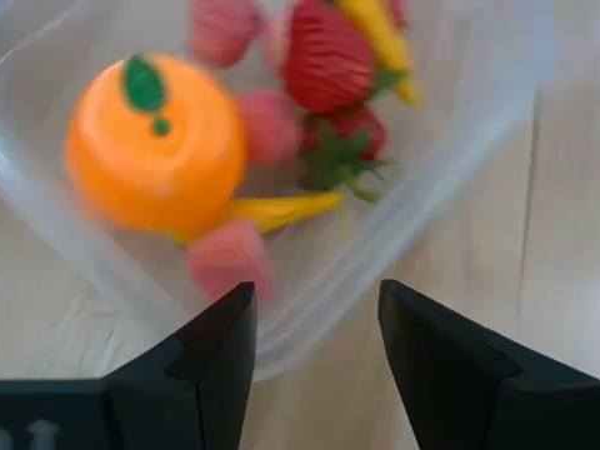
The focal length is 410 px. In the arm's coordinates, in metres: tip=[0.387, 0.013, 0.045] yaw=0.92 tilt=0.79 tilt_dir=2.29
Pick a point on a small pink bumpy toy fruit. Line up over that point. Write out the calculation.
Small pink bumpy toy fruit: pixel (228, 255)
Spot straight below the gripper: (279, 332)
Offset right in the image ≈ -0.022 m
Offset up in the image ≈ 0.019 m
Image right, in the arm's axes = (cos(yaw), sin(yaw)) = (cos(0.92), sin(0.92)) = (0.606, 0.796)
Image up, in the arm's axes = (-sin(yaw), cos(yaw)) = (-0.796, 0.606)
Move = offset right * image right + offset up * image up = -0.022 * (0.606, 0.796) + 0.019 * (-0.796, 0.606) = (-0.028, -0.006) m
Target = tip + move = (0.387, 0.013) + (-0.028, -0.006) = (0.359, 0.007) m
Length of the move = sqrt((-0.028)^2 + (-0.006)^2) = 0.029 m
Lined up to begin with (within 0.02 m)? 0.029 >= 0.02, so no
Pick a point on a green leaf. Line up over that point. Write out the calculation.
Green leaf: pixel (144, 86)
Spot straight below the gripper: (279, 332)
Offset right in the image ≈ -0.051 m
Offset up in the image ≈ 0.059 m
Image right, in the arm's axes = (cos(yaw), sin(yaw)) = (cos(0.92), sin(0.92)) = (0.606, 0.796)
Image up, in the arm's axes = (-sin(yaw), cos(yaw)) = (-0.796, 0.606)
Move = offset right * image right + offset up * image up = -0.051 * (0.606, 0.796) + 0.059 * (-0.796, 0.606) = (-0.078, -0.005) m
Target = tip + move = (0.387, 0.013) + (-0.078, -0.005) = (0.309, 0.008) m
Length of the move = sqrt((-0.078)^2 + (-0.005)^2) = 0.078 m
Lined up to begin with (within 0.02 m)? 0.078 >= 0.02, so no
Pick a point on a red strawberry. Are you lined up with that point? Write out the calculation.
Red strawberry: pixel (330, 61)
Spot straight below the gripper: (279, 332)
Offset right in the image ≈ 0.008 m
Offset up in the image ≈ 0.084 m
Image right, in the arm's axes = (cos(yaw), sin(yaw)) = (cos(0.92), sin(0.92)) = (0.606, 0.796)
Image up, in the arm's axes = (-sin(yaw), cos(yaw)) = (-0.796, 0.606)
Move = offset right * image right + offset up * image up = 0.008 * (0.606, 0.796) + 0.084 * (-0.796, 0.606) = (-0.062, 0.057) m
Target = tip + move = (0.387, 0.013) + (-0.062, 0.057) = (0.325, 0.070) m
Length of the move = sqrt((-0.062)^2 + 0.057^2) = 0.084 m
Lined up (within 0.02 m)? 0.084 >= 0.02, so no
